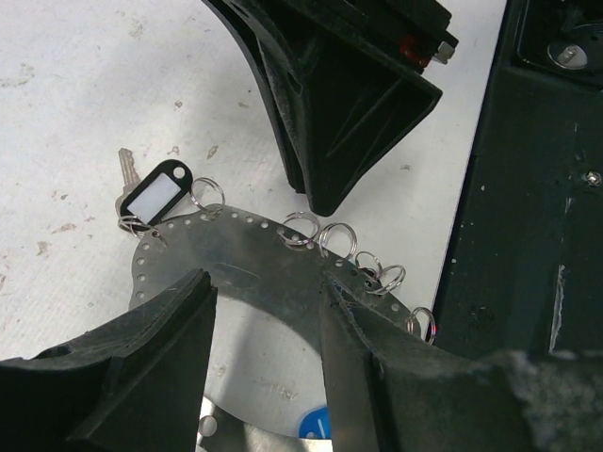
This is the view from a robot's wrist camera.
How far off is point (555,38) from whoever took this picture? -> 0.330 m from the camera.
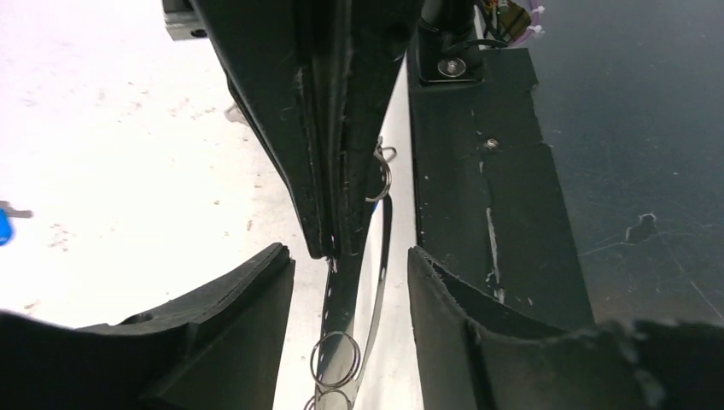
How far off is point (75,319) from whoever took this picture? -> 0.325 m from the camera.
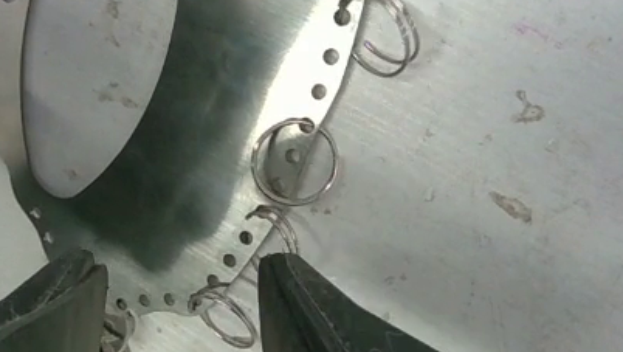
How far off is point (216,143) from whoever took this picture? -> 0.194 m from the camera.
